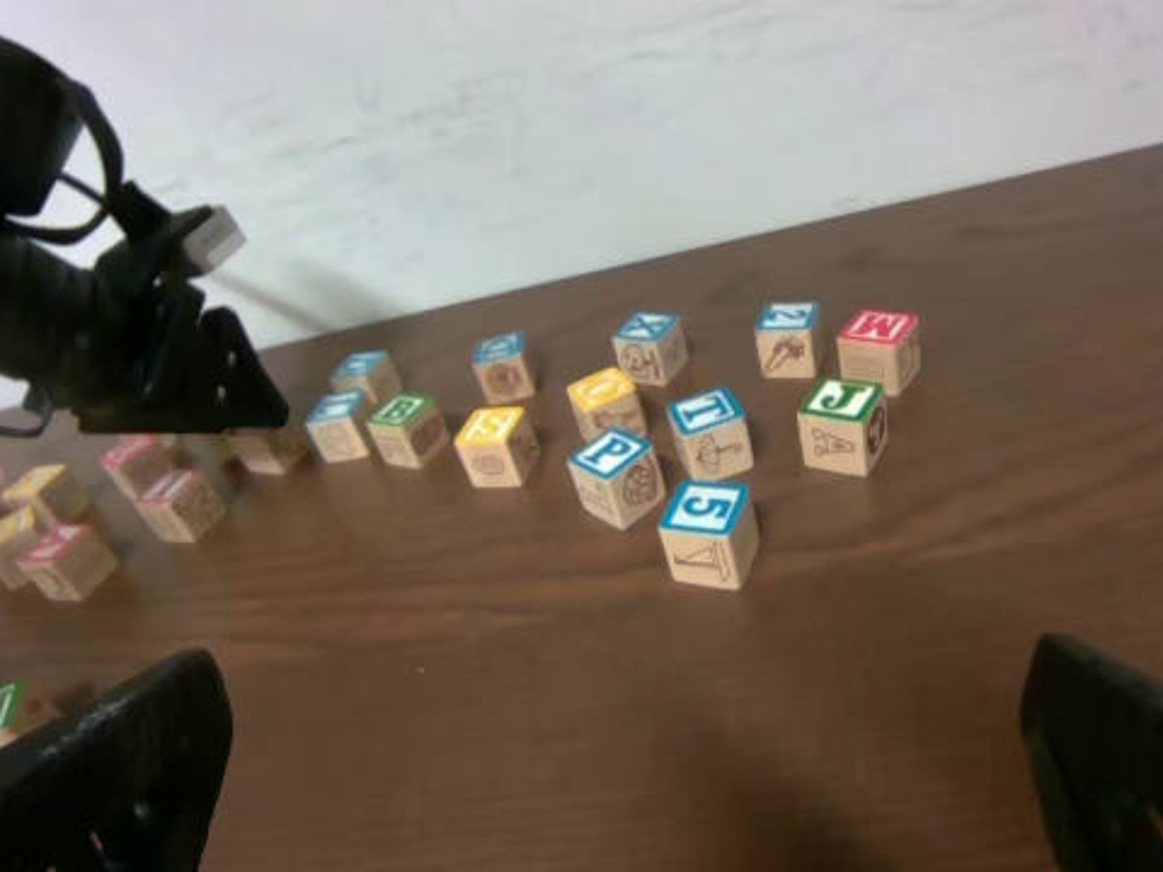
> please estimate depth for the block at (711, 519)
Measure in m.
The range from the camera to the block at (711, 519) is 0.303 metres.
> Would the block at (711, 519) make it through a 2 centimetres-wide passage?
no
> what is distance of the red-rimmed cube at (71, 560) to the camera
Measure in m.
The camera is separated from the red-rimmed cube at (71, 560) by 0.415 metres.
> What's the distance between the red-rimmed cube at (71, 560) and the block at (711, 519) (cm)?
The block at (711, 519) lies at a distance from the red-rimmed cube at (71, 560) of about 34.6 centimetres.
